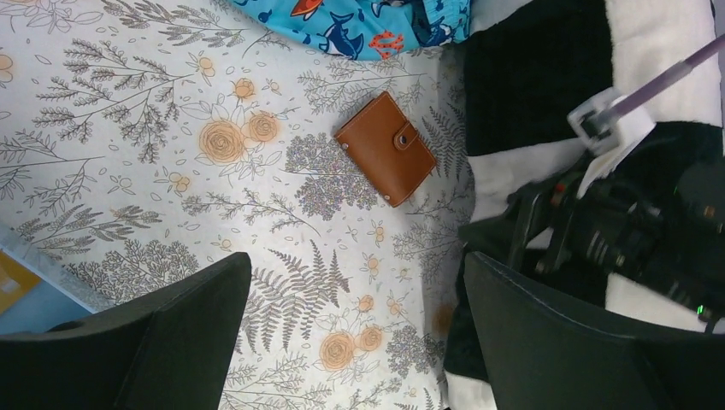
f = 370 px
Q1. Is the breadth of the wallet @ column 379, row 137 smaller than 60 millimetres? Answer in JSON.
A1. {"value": false}

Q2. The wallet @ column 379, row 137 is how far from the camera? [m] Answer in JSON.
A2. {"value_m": 0.391}

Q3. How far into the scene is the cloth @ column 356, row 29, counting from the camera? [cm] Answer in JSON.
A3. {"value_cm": 39.4}

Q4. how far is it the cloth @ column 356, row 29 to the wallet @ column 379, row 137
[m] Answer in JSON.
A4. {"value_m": 0.120}

